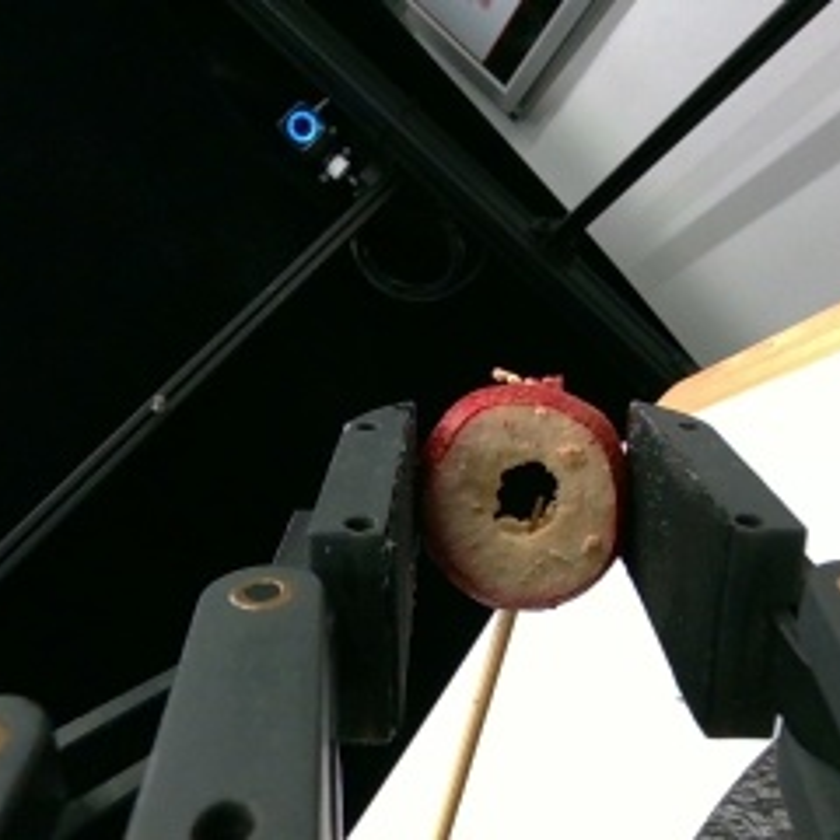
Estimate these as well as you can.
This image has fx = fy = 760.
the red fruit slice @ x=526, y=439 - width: 0.9 inches
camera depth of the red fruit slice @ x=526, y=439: 3.6 inches
